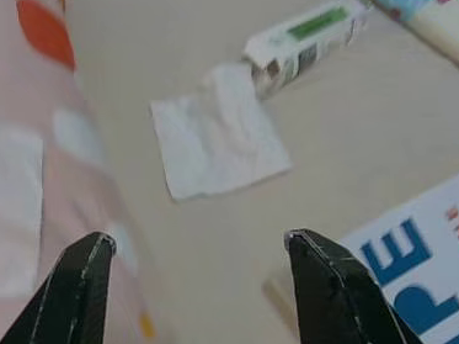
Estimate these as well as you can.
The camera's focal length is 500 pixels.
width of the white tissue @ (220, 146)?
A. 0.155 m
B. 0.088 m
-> B
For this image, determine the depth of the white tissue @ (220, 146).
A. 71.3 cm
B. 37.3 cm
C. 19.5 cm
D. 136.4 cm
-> B
